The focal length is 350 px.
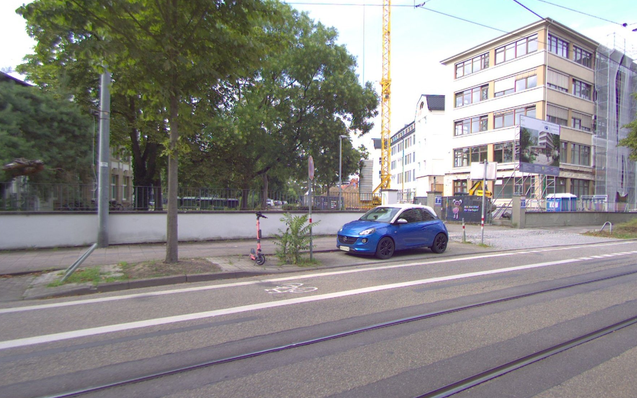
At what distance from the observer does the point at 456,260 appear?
9.21 m

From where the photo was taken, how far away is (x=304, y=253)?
978cm

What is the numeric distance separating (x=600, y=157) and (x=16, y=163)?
56404mm

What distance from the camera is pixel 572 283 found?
6590 mm

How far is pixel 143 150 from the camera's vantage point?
70.0ft

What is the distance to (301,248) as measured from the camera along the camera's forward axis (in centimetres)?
1048

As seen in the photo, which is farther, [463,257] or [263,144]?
[263,144]

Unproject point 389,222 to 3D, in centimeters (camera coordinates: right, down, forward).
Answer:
(201, 66, 1009)

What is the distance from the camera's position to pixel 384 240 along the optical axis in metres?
9.97

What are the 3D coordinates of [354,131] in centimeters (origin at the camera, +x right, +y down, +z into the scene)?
(249, -452, 2473)

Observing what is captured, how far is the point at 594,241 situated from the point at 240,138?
1669 centimetres

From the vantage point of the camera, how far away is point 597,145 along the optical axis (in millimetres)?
45193

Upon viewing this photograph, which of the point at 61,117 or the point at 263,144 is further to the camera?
the point at 263,144

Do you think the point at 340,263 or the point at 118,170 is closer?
the point at 340,263

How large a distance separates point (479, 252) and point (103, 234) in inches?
437

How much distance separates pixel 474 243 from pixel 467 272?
5.95 m

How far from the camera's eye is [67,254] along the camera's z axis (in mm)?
8628

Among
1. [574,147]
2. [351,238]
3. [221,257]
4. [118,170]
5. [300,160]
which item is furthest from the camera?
[574,147]

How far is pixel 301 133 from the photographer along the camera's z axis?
22188mm

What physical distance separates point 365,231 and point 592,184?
49275 mm

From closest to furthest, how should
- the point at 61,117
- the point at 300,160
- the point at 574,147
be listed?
the point at 61,117 < the point at 300,160 < the point at 574,147

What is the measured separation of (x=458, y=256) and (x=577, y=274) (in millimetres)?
2914

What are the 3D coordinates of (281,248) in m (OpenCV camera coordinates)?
(-0.99, 1.27, 9.49)
